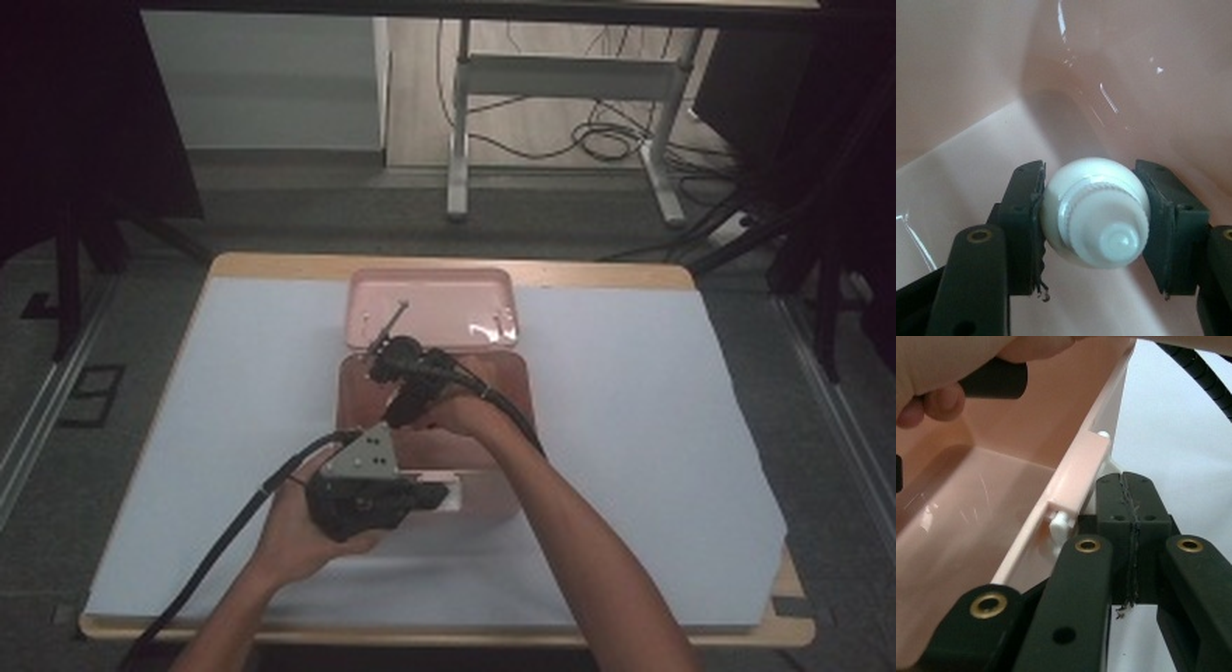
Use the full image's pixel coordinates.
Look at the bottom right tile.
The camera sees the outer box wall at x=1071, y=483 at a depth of 3.3 inches.
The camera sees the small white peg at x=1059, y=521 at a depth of 3.2 inches.
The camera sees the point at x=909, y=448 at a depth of 9.6 inches.
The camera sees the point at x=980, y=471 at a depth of 10.4 inches.
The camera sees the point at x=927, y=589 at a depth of 8.0 inches.
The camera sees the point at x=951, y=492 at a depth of 9.9 inches.
